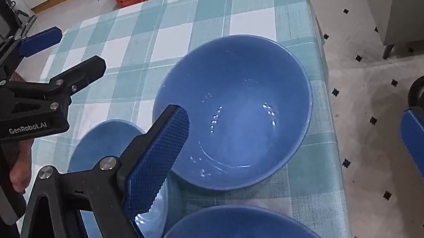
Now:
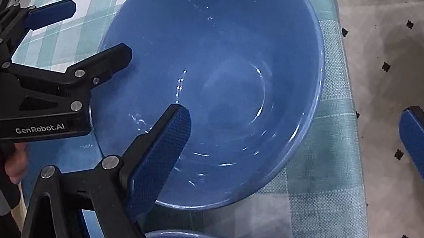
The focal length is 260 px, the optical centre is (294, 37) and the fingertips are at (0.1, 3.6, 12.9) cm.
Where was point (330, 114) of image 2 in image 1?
[316, 143]
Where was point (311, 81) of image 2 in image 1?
[302, 120]
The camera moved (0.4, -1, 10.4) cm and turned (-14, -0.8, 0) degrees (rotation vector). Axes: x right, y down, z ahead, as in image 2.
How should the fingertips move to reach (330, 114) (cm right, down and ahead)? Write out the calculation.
Match in image 1: (316, 143)
Lens distortion: too large to triangulate
Depth: about 19.8 cm
Right of the camera: about 2.9 cm
Down from the camera: about 6.2 cm
From the fingertips = (right, down, depth) - fingertips = (2.9, 6.2, 19.8) - (0.1, 3.6, 12.9) = (2.8, 2.6, 6.9) cm
Between the fingers? no
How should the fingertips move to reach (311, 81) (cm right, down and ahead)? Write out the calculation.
Match in image 1: (302, 120)
Lens distortion: too large to triangulate
Depth: about 13.3 cm
Right of the camera = (x - centre x) * depth / focal length = (311 - 294) * 13.3 / 260 = 0.9 cm
Down from the camera = (y - centre y) * depth / focal length = (81 - 37) * 13.3 / 260 = 2.3 cm
From the fingertips = (right, down, depth) - fingertips = (0.9, 2.3, 13.3) - (0.1, 3.6, 12.9) = (0.8, -1.3, 0.4) cm
Between the fingers? maybe
